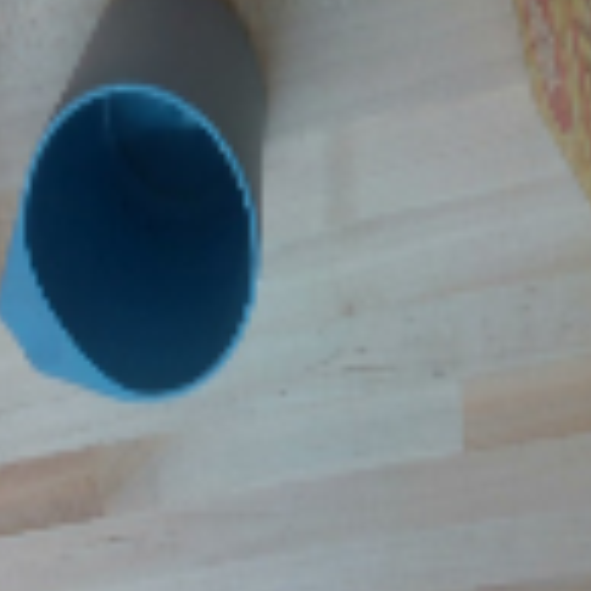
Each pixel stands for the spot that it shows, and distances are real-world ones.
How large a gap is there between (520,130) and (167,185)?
16.0 centimetres

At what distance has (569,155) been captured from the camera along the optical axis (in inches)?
11.58

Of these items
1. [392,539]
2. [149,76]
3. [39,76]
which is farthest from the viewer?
[392,539]

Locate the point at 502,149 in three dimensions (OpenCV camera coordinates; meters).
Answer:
(0.093, -0.049, 0.341)

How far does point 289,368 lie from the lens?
1.249 feet

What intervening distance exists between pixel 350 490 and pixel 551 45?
8.28 inches

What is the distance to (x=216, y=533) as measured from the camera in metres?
0.42

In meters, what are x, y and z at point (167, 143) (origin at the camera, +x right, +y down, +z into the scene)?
(-0.057, -0.051, 0.337)

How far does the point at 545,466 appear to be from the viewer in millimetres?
406

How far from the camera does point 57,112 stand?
0.24m

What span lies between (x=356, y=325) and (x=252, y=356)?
0.05 meters

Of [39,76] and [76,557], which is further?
[76,557]

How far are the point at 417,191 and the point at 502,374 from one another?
90mm

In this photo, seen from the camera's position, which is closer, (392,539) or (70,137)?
(70,137)

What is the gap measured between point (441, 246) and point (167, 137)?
0.13 metres

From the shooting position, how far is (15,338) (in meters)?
0.36

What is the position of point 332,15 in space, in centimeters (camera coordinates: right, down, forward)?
(1.5, -8.8, 31.8)

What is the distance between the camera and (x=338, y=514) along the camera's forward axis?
16.35 inches

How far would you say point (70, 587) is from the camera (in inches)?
16.95

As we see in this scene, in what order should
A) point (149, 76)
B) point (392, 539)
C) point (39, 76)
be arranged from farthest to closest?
point (392, 539), point (39, 76), point (149, 76)

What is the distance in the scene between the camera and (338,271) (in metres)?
0.36

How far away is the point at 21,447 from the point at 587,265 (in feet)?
0.96

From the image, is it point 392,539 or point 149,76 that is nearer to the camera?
point 149,76
